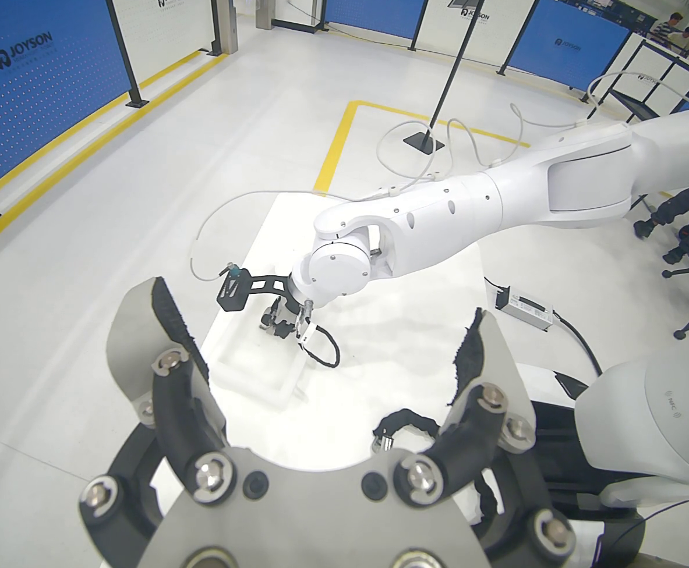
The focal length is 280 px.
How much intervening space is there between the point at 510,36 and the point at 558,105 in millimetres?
1226

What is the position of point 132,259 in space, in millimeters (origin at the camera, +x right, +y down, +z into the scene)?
(-1057, -123, 1282)

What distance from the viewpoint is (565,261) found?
190.4cm

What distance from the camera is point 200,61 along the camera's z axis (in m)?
2.811

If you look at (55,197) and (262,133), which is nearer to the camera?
(55,197)

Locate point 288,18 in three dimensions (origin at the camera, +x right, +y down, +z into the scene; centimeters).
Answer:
(-79.6, -386.5, 386.9)

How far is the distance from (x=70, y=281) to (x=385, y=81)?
11.712ft

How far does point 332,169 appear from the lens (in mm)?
2025

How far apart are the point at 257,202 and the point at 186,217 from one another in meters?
0.427

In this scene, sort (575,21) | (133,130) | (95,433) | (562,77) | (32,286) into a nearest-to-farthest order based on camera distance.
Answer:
1. (95,433)
2. (32,286)
3. (133,130)
4. (575,21)
5. (562,77)

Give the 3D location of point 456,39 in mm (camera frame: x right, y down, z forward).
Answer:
(1647, -3577, 4079)

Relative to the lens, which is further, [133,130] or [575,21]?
[575,21]

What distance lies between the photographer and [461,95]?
133.56 inches

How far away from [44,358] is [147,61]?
2534mm

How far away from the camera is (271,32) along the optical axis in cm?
382.3

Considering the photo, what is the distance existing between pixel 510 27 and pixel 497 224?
5.413 meters

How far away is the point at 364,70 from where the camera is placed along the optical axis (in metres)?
3.343

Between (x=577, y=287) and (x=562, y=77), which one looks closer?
(x=577, y=287)

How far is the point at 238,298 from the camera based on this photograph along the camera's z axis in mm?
396

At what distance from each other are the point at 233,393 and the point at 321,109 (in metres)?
2.768

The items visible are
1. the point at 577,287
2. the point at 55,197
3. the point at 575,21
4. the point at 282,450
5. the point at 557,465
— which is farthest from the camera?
the point at 575,21

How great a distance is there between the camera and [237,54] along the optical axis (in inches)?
123.32

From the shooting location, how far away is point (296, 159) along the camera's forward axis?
6.629 feet
